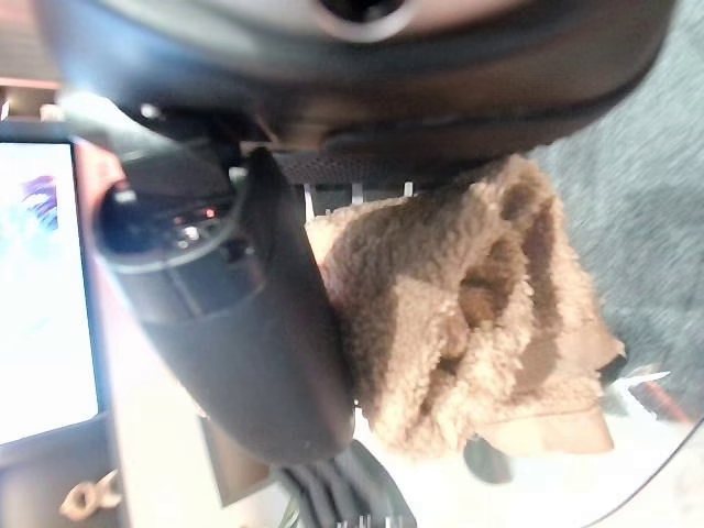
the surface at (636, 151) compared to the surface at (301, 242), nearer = The surface at (301, 242)
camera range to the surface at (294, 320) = 3 inches
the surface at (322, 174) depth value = 3 inches
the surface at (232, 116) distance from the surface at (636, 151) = 25 inches
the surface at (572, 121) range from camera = 2 inches
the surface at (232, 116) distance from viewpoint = 2 inches
